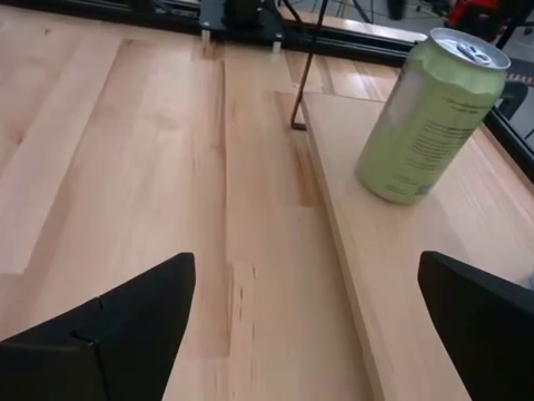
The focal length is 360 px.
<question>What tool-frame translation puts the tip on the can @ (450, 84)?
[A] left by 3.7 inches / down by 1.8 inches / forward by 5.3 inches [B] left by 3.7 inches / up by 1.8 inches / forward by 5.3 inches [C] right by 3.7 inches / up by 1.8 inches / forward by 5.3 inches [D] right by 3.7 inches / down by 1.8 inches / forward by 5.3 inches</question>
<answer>C</answer>
